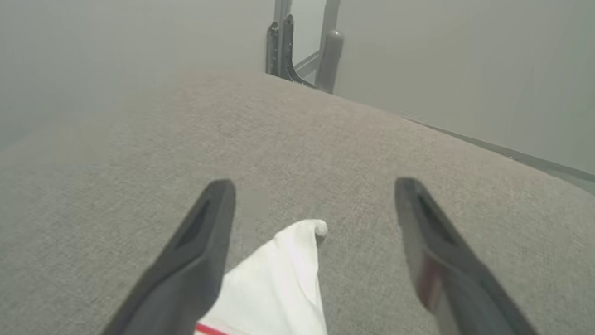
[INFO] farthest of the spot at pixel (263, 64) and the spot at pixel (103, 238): The spot at pixel (263, 64).
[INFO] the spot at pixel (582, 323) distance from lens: 228 mm.
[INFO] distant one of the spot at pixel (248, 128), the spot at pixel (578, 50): The spot at pixel (578, 50).
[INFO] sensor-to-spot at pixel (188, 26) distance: 760 mm.
